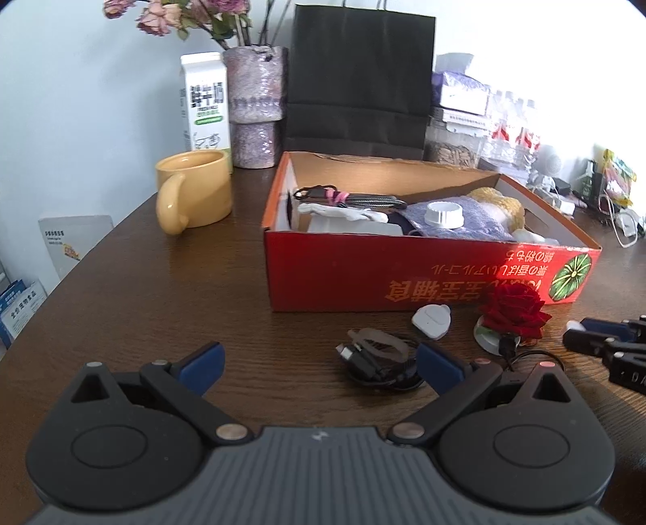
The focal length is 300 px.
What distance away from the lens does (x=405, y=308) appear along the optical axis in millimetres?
231

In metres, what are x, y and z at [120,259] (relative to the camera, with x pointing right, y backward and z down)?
(-0.224, -0.284, -0.012)

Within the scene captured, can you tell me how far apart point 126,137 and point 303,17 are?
1.723 feet

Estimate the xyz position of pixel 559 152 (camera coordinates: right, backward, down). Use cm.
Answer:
(63.1, -56.7, -31.1)

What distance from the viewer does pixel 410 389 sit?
17.4 centimetres

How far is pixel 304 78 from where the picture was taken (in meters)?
0.454

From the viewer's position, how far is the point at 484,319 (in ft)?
0.667

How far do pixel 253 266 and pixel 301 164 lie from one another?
17.3cm

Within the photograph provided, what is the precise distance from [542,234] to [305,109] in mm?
430

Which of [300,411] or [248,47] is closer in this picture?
[300,411]

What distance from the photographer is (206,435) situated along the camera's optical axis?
0.057m

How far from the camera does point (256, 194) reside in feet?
1.435

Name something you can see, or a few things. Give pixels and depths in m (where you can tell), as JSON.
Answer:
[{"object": "yellow mug", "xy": [195, 192], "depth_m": 0.317}, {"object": "coiled black cable", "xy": [375, 362]}, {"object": "red cardboard box", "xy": [403, 275], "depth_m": 0.210}, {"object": "white lid", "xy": [444, 215], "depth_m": 0.271}, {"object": "milk carton", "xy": [205, 103], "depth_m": 0.426}]

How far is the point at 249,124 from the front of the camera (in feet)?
1.644

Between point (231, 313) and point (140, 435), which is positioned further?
point (231, 313)

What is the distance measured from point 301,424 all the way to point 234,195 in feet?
1.190

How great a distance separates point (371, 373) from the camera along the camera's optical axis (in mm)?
168

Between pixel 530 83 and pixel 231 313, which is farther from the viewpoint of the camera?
pixel 530 83
